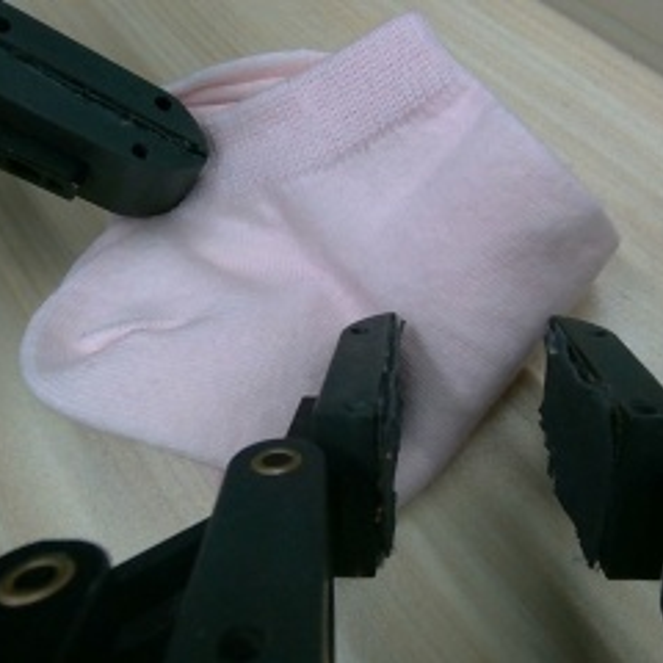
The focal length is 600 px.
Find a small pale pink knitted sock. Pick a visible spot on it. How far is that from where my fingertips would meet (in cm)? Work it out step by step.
Where the fingertips would meet: pixel (469, 366), depth ~ 11.2 cm
Small pale pink knitted sock: pixel (385, 200), depth ~ 11.3 cm
Ahead = object depth - fingertip depth = 11.3 - 11.2 = 0.1 cm
Right of the fingertips ~ -1.6 cm
Down from the fingertips ~ -3.1 cm
Straight-line distance = sqrt(ahead**2 + right**2 + down**2) = sqrt(0.1**2 + (-1.6)**2 + (-3.1)**2) = 3.5 cm
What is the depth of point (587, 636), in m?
0.10
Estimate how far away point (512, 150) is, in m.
0.09
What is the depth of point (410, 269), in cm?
10.9
